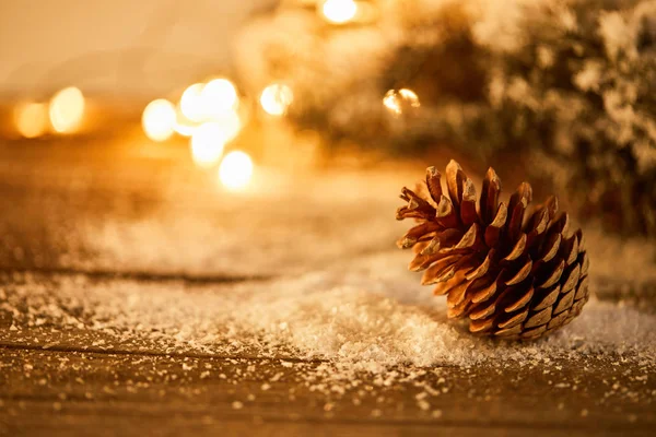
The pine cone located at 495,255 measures 4.8 cm across.
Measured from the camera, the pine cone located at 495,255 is 28.8 cm away.
